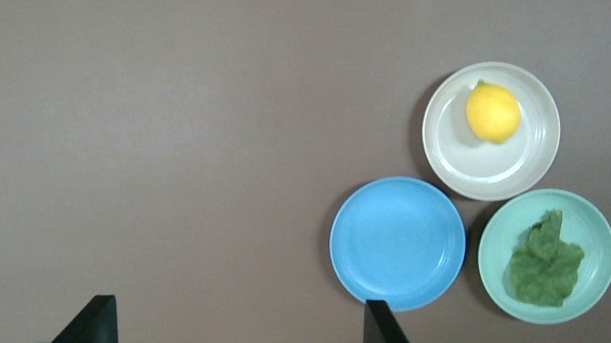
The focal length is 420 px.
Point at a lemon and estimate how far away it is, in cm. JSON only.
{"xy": [494, 116], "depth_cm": 56.8}
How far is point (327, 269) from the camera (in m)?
0.64
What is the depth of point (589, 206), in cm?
60.2
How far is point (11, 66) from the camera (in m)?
0.64
